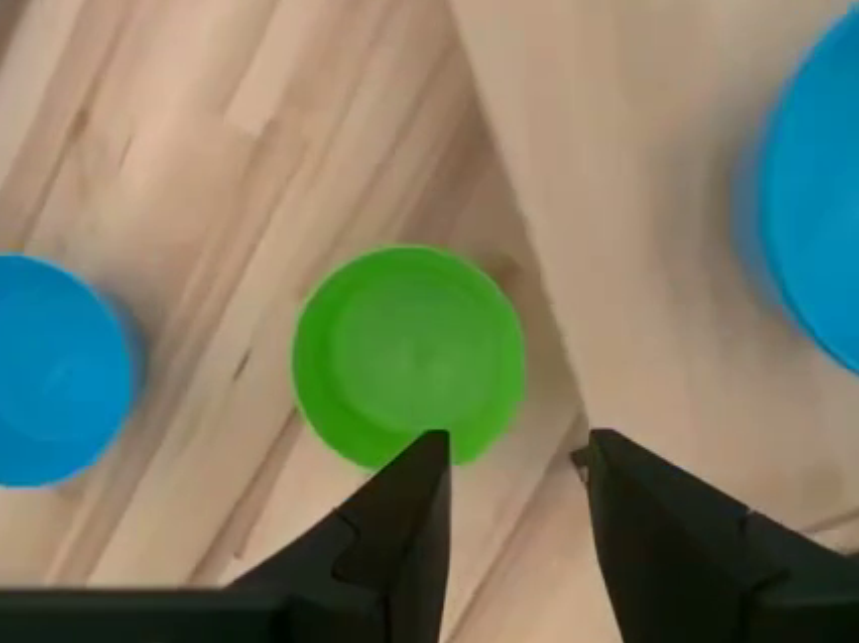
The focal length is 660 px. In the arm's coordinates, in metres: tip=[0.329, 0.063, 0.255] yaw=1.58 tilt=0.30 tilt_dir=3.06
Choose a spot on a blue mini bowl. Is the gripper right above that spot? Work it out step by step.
Blue mini bowl: at (11, 365)
Going straight down, the gripper lands at: (472, 362)
Gap right in the picture ≈ -0.241 m
Gap up in the picture ≈ 0.000 m
Picture right, in the arm's axes = (cos(yaw), sin(yaw)) = (cos(1.58), sin(1.58)) = (-0.009, 1.000)
Picture up, in the arm's axes = (-sin(yaw), cos(yaw)) = (-1.000, -0.009)
Move = gap right × picture right + gap up × picture up = -0.241 × (-0.009, 1.000) + 0.000 × (-1.000, -0.009) = (0.002, -0.241) m
Goal = tip + move = (0.329, 0.063) + (0.002, -0.241) = (0.331, -0.178) m
Distance to move = √(0.002² + (-0.241)²) = 0.241 m
Lined up (within 0.02 m)? 0.241 ≥ 0.02, so no
